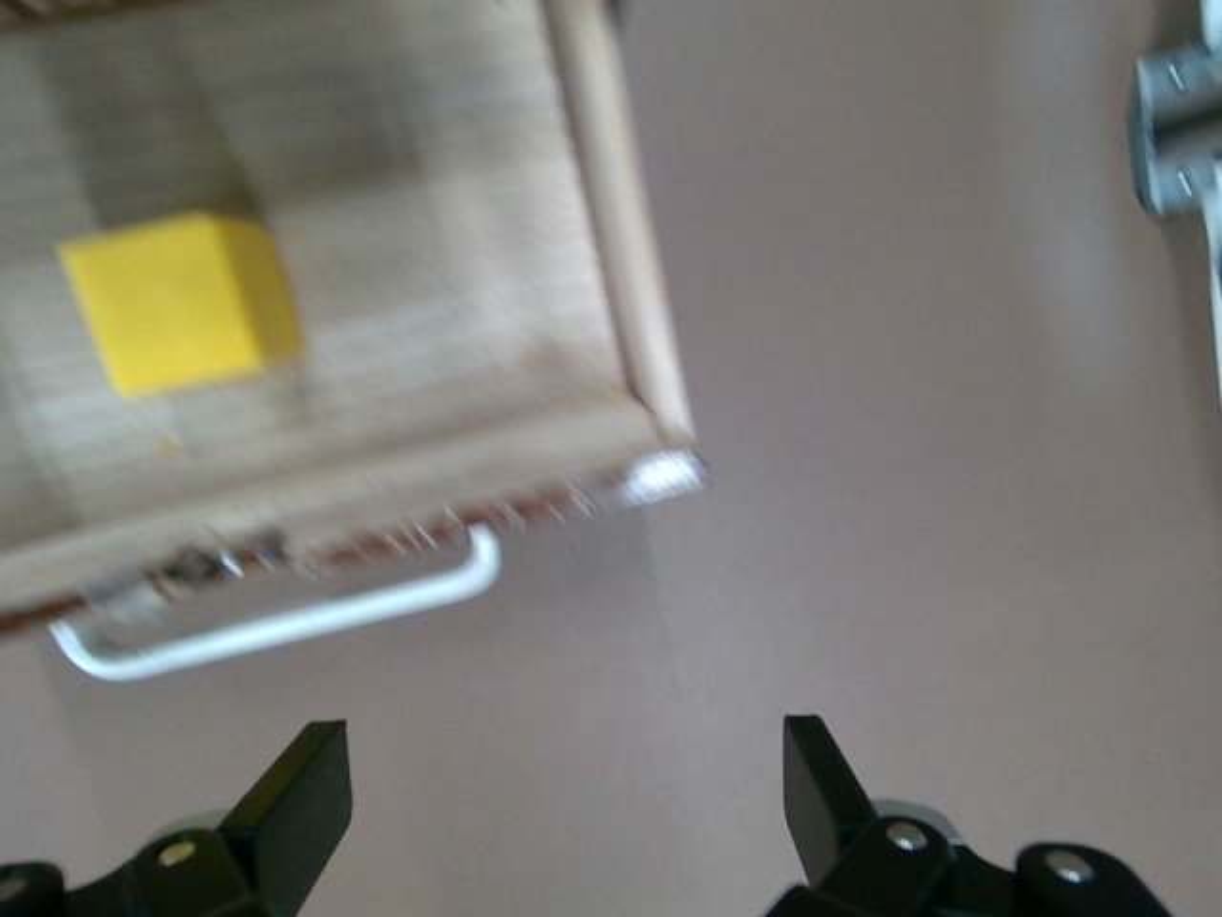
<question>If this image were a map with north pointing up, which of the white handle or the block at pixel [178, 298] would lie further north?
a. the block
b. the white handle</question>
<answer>a</answer>
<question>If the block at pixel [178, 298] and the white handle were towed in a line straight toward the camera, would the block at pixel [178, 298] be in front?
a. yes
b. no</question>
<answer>a</answer>
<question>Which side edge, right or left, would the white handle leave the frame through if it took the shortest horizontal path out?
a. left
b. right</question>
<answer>a</answer>
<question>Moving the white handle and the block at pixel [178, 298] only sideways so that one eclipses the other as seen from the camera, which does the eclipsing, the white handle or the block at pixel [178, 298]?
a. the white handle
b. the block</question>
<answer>b</answer>
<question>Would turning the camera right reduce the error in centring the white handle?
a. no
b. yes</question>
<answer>a</answer>
